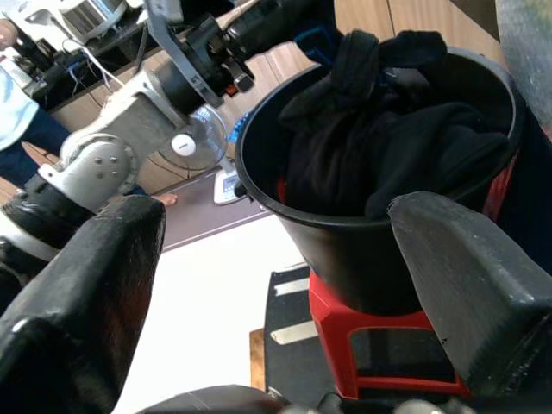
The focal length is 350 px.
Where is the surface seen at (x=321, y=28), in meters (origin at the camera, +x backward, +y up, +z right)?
(-0.262, 0.131, 0.034)

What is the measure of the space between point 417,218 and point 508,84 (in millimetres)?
310

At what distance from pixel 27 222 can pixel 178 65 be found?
15.4 cm

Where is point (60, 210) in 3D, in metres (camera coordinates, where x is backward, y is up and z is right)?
(-0.251, -0.006, -0.157)

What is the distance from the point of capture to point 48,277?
0.198 feet

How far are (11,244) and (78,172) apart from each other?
67 millimetres

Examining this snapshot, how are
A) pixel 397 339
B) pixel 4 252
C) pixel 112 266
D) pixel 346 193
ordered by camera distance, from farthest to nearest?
1. pixel 397 339
2. pixel 346 193
3. pixel 4 252
4. pixel 112 266

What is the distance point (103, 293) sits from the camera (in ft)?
0.203

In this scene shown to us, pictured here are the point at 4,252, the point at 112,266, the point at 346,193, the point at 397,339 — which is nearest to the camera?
the point at 112,266

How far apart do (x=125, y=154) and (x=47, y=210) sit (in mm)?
67

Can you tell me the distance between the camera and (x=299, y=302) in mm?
968

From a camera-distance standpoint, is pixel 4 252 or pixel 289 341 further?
pixel 289 341

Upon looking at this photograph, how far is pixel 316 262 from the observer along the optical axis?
1.387 feet

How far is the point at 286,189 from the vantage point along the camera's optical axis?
44.0cm

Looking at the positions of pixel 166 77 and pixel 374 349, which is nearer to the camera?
pixel 166 77

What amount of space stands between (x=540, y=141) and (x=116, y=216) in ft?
1.067

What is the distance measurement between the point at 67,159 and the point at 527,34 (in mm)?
375

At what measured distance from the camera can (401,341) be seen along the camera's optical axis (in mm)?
817

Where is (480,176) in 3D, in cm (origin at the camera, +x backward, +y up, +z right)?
(-26.8, 2.0, 15.9)

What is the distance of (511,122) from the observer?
28.9 centimetres

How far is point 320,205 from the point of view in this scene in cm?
38.7

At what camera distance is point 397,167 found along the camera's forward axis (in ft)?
0.936

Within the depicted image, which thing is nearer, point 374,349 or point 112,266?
point 112,266
